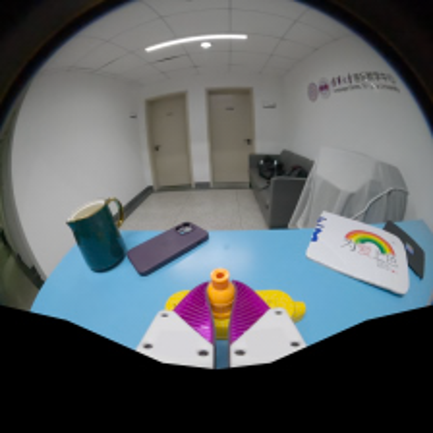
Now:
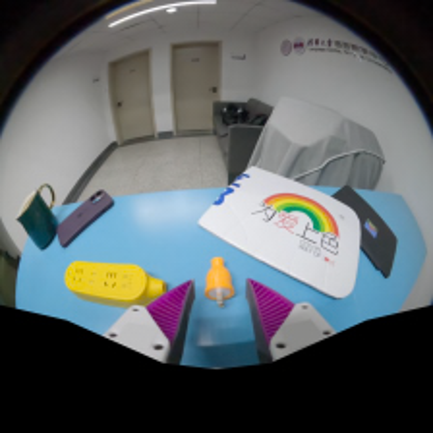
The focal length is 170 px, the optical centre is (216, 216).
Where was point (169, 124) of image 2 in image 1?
[206, 175]
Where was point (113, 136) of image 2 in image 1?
[149, 180]
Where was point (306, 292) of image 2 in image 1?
[385, 295]
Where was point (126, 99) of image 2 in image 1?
[163, 144]
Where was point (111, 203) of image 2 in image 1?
[206, 236]
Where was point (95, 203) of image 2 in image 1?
[185, 234]
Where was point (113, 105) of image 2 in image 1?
[150, 147]
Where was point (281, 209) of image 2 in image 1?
[358, 242]
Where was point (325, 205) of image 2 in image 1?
[382, 236]
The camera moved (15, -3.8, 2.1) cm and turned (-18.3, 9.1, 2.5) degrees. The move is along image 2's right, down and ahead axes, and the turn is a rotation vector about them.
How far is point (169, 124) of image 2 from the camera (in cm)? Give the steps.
Same point in image 1: (206, 175)
Lens distortion: too large to triangulate
Estimated depth ≈ 285.1 cm
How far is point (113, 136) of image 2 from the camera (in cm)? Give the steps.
Same point in image 1: (149, 180)
Lens distortion: too large to triangulate
Estimated depth ≈ 272.9 cm
